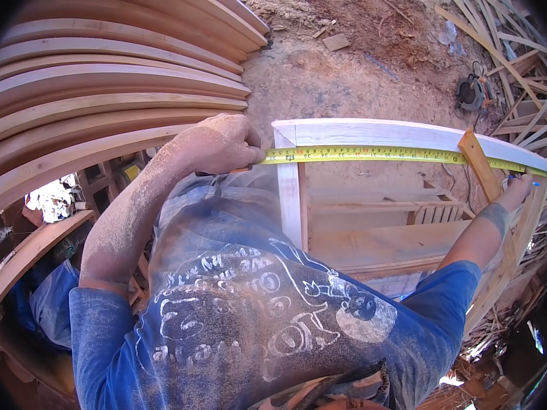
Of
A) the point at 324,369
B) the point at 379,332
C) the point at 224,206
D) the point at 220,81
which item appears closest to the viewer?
the point at 324,369

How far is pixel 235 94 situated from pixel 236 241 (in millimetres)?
954

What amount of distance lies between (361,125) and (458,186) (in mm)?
1571

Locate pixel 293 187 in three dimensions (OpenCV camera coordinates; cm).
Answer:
(3.1, -2.7, 32.4)

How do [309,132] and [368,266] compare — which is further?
[368,266]

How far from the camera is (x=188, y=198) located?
1.533 feet

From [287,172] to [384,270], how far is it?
0.442m

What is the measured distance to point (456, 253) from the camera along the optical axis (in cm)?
25.6

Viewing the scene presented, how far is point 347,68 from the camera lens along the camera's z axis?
962 mm

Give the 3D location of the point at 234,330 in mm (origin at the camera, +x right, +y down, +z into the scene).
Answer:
(-33, 105, 151)

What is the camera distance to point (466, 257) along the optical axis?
8.80 inches

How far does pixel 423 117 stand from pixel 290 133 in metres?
1.265

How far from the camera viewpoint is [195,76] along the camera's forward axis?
2.157ft

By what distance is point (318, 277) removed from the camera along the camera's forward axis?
0.717 feet

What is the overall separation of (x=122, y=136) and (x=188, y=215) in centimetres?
41.5

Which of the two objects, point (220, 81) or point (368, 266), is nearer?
point (368, 266)

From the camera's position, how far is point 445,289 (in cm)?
20.4

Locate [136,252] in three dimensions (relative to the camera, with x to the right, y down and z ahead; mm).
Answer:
(-173, 58, 218)

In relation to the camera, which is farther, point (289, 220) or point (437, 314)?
point (289, 220)

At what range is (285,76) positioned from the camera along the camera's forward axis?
1.006m

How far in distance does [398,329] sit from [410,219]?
2.951 ft

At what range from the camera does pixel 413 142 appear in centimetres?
26.9

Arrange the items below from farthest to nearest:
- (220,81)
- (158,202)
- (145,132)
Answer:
(220,81) → (145,132) → (158,202)
